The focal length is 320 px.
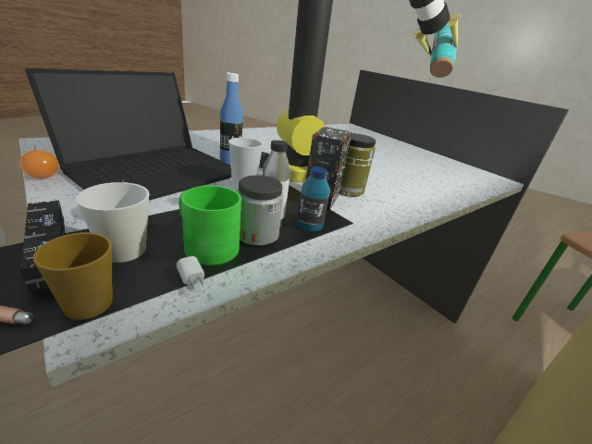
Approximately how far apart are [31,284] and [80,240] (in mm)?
87

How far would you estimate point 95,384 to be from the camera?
969mm

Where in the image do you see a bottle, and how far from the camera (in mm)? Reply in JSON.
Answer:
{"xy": [230, 117], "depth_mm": 820}

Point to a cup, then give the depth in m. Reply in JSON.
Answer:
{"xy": [119, 220], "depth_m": 0.428}

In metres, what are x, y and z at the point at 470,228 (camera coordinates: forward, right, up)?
(1.254, 0.692, -0.028)

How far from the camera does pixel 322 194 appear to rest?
58.3 cm

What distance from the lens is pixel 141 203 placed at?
1.443 feet

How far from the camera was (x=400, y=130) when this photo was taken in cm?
140.2

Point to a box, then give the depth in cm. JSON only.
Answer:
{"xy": [329, 157], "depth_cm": 65.4}

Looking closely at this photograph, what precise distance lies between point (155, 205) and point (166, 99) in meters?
0.39

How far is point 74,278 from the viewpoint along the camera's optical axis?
0.34m

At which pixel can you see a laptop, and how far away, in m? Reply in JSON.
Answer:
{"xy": [122, 129], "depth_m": 0.787}

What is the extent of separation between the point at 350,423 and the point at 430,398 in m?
0.31

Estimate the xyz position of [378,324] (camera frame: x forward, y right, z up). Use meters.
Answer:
(1.337, 0.351, -0.433)

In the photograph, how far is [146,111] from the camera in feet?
2.72

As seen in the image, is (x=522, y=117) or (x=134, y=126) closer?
(x=134, y=126)

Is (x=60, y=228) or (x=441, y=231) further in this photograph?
(x=441, y=231)

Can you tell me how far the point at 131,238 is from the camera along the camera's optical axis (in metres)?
0.46

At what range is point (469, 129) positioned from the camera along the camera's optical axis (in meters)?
1.18

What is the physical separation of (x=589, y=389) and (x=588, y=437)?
125mm

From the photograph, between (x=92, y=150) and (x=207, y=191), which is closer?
(x=207, y=191)
